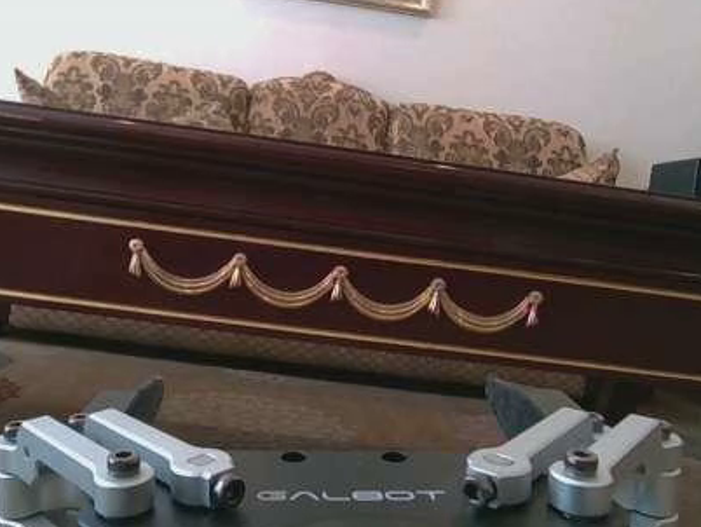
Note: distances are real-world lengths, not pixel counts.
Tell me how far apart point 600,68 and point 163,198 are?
2.647 metres

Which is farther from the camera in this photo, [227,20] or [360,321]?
[227,20]

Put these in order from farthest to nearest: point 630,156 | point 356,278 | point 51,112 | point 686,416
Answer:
point 630,156, point 686,416, point 356,278, point 51,112

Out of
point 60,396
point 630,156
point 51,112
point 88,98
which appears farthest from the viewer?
point 630,156

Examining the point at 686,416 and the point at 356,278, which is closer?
the point at 356,278

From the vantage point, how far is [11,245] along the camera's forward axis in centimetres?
69.5

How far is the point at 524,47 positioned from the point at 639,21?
0.507m

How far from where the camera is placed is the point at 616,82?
293.2 cm

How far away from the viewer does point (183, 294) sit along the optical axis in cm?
72.5

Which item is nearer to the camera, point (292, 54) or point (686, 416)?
point (686, 416)

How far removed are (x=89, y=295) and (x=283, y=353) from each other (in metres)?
1.182

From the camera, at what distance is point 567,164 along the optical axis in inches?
100.96

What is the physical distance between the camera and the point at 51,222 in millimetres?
697

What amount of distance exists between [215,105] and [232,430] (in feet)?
4.598

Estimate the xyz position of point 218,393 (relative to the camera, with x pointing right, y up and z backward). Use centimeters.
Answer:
(-31.4, -30.8, -161.5)

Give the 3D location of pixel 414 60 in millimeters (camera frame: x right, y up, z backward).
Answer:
(259, 842, -2824)

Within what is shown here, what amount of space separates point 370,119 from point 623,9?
49.40 inches

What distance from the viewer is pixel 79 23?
263.7 centimetres

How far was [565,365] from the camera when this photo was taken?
30.74 inches

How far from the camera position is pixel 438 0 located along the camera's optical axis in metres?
2.816

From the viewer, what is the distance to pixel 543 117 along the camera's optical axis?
2908mm

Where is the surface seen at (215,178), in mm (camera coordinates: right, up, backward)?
(-143, 89, -707)

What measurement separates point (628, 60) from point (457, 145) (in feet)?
3.196
